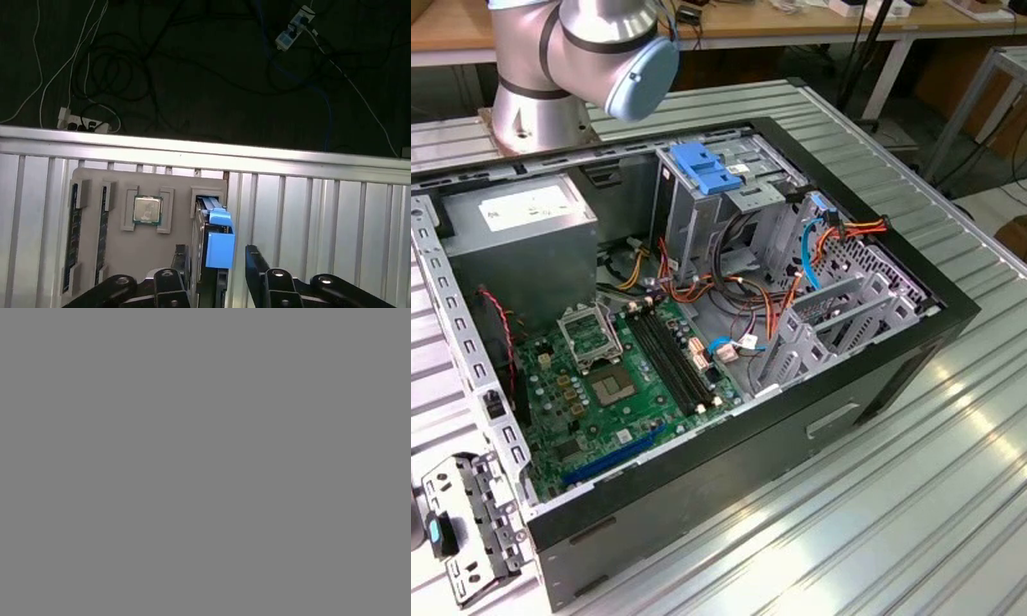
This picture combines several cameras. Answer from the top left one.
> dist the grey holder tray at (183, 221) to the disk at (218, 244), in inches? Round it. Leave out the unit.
6
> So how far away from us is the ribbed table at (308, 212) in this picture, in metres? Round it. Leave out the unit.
0.36
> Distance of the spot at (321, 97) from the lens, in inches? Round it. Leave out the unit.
47
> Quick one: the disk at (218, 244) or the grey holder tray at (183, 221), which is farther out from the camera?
grey holder tray
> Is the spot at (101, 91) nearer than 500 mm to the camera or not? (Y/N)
N
